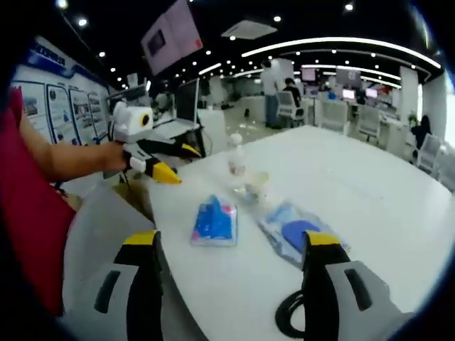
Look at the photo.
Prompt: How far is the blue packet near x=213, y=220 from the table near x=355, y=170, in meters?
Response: I get 0.589 m.

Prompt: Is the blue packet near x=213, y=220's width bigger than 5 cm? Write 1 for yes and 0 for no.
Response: 1

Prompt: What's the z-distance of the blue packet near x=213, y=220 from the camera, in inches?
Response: The depth is 13.1 in.

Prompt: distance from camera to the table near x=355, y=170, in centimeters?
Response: The table near x=355, y=170 sits about 46.9 cm away.

